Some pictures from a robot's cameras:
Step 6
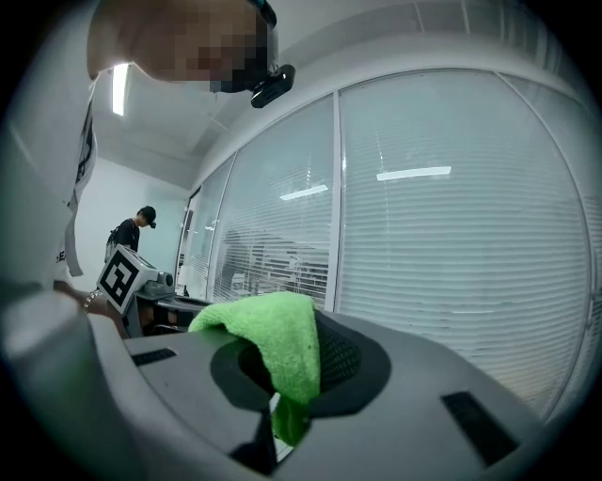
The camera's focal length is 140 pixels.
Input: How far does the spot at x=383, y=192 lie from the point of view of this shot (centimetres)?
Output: 43.1 centimetres.
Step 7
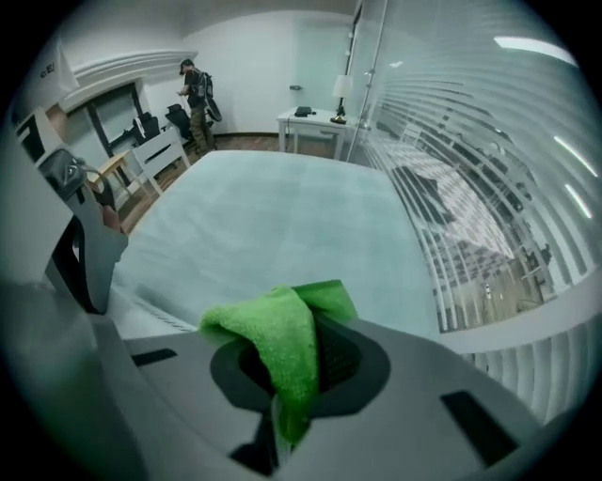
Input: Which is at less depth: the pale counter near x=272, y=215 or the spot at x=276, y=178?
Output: The pale counter near x=272, y=215.
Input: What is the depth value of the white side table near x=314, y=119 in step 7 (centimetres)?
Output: 95.5 centimetres.
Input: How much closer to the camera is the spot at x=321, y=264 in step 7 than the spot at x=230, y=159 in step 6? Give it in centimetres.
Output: 110.0 centimetres.
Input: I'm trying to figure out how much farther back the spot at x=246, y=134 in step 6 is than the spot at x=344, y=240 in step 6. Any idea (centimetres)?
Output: 71.7 centimetres.
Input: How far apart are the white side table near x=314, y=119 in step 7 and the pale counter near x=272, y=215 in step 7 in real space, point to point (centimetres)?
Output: 118.8 centimetres.
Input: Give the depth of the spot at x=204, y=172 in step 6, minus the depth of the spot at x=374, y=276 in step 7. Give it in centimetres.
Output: 174.3 centimetres.
